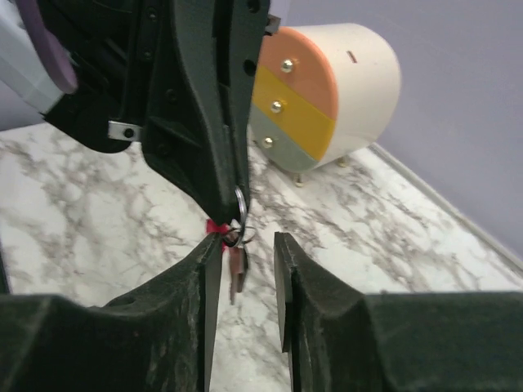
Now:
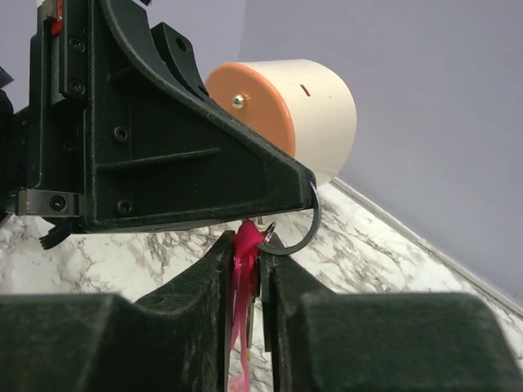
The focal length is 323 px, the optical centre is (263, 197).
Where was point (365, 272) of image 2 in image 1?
[393, 233]
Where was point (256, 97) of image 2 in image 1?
[304, 62]
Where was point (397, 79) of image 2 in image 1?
[447, 46]
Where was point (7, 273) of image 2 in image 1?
[86, 209]
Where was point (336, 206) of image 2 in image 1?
[372, 170]
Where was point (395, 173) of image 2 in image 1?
[434, 142]
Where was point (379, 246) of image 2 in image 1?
[410, 211]
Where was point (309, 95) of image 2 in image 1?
[355, 61]
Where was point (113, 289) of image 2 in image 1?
[170, 229]
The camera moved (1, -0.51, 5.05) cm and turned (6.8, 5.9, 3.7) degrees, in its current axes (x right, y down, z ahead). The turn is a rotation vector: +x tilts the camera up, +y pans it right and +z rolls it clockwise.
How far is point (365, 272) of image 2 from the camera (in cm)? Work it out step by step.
Same point in image 1: (393, 233)
Lens distortion: small
Corrected for the turn = (393, 233) rotated by (-6.8, -5.9, -3.7) degrees = (361, 263)
Parallax in y = 263 − 272 = -9 px, too small to triangulate
Estimated depth ≈ 54.1 cm
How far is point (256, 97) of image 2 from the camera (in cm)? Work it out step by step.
Same point in image 1: (304, 62)
Lens distortion: small
Corrected for the turn = (304, 62) rotated by (-6.8, -5.9, -3.7) degrees = (262, 105)
Parallax in y = 105 − 97 = 8 px, too small to triangulate
Estimated depth ≈ 45.4 cm
